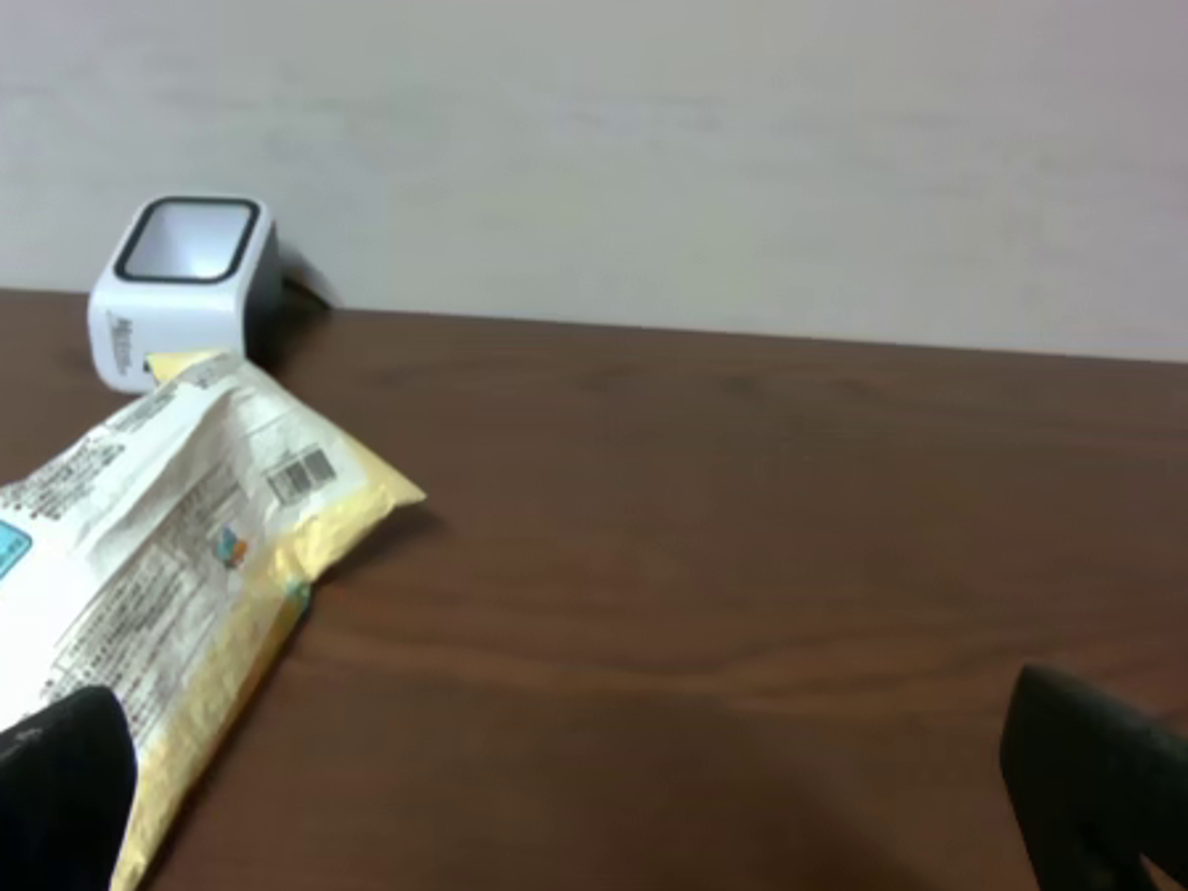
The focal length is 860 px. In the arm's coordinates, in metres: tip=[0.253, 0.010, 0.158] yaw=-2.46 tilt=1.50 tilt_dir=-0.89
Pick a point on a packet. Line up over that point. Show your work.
Packet: at (123, 576)
Where the gripper would land: below the image
Offset right in the image ≈ -0.134 m
Offset up in the image ≈ 0.151 m
Image right, in the arm's axes = (cos(yaw), sin(yaw)) = (cos(-2.46), sin(-2.46)) = (-0.777, -0.630)
Image up, in the arm's axes = (-sin(yaw), cos(yaw)) = (0.630, -0.777)
Move = offset right × image right + offset up × image up = -0.134 × (-0.777, -0.630) + 0.151 × (0.630, -0.777) = (0.199, -0.033) m
Goal = tip + move = (0.253, 0.010) + (0.199, -0.033) = (0.452, -0.023) m
Distance to move = √(0.199² + (-0.033)²) = 0.202 m
Lined up to begin with (within 0.02 m)? 0.202 ≥ 0.02, so no
